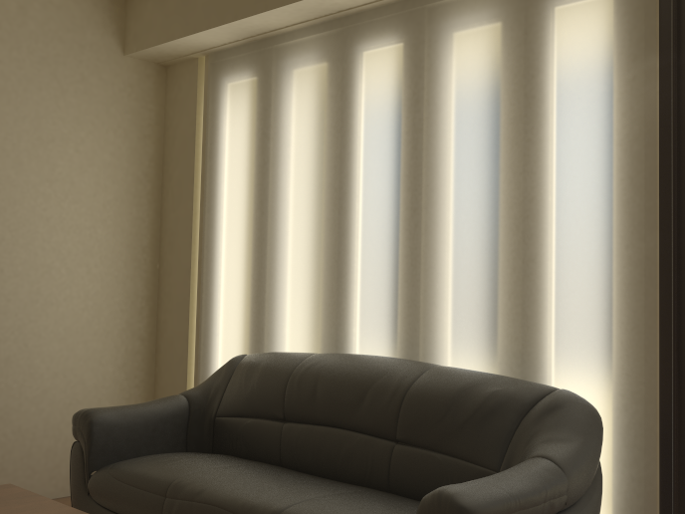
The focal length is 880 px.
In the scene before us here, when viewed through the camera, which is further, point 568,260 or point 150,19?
point 150,19

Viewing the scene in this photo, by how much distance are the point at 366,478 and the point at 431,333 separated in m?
0.73

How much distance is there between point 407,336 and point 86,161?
2350 millimetres

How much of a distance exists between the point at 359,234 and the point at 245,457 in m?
1.17

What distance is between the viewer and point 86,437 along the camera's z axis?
13.2ft

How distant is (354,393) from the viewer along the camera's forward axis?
3698 millimetres

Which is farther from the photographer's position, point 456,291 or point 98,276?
point 98,276

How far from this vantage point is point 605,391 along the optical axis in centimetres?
332

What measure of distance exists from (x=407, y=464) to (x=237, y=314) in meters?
1.81

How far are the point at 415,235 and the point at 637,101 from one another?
1197 mm

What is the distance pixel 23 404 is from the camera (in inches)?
196

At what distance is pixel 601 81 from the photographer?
3371 millimetres

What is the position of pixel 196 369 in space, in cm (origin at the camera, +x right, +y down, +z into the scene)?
(-85, 65, 524)

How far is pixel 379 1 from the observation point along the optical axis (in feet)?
13.7

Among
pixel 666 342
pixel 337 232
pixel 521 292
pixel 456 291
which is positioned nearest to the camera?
pixel 666 342

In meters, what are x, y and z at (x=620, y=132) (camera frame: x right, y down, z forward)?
(1.06, -0.47, 3.31)

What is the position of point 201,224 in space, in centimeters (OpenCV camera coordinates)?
(-83, -19, 527)

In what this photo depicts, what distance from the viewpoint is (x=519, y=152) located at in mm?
3637

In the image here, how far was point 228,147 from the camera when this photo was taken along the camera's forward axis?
508 centimetres

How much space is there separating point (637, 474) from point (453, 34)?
79.2 inches

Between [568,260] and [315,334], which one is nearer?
[568,260]

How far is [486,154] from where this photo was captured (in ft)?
12.3

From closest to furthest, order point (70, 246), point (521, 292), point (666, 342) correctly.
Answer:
point (666, 342), point (521, 292), point (70, 246)
